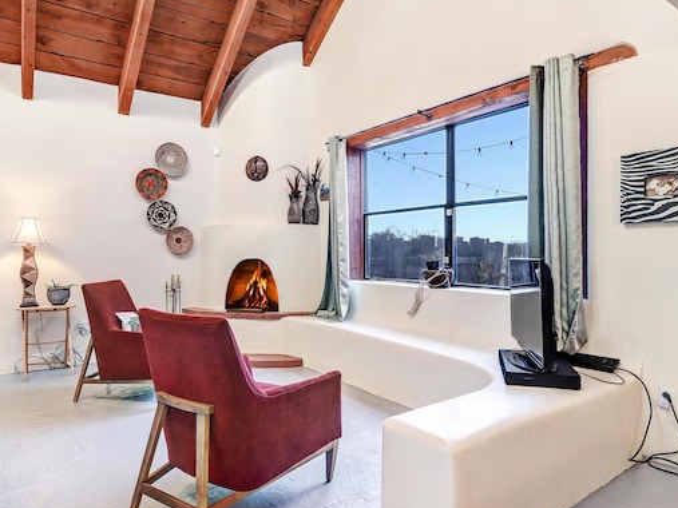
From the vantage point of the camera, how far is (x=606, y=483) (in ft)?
7.57

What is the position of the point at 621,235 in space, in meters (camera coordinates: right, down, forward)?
(1.66, -0.11, 2.69)

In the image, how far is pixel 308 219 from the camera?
5067 mm

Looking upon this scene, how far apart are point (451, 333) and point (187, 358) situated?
7.88 feet

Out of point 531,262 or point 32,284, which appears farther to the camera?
point 32,284

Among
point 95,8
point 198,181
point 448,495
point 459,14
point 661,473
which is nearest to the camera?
point 448,495

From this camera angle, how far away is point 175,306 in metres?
5.24

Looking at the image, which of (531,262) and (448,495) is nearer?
(448,495)

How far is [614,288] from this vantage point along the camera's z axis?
2.72m

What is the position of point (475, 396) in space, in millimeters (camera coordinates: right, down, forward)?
(656, 688, 2181)

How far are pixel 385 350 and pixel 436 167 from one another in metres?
1.71

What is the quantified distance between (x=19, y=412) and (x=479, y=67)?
431 centimetres

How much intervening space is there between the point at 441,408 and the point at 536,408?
410mm

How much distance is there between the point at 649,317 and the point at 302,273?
10.7 feet

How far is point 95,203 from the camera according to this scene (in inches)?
188

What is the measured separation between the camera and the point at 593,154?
2815 millimetres

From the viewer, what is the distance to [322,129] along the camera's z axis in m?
5.08

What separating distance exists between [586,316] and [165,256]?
432cm

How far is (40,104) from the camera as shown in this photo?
449cm

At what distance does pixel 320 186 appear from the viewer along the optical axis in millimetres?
5021

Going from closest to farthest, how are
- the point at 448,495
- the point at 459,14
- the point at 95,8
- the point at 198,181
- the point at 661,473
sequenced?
the point at 448,495, the point at 661,473, the point at 459,14, the point at 95,8, the point at 198,181

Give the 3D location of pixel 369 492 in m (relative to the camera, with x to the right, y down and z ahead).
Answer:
(0.15, 1.17, 2.19)
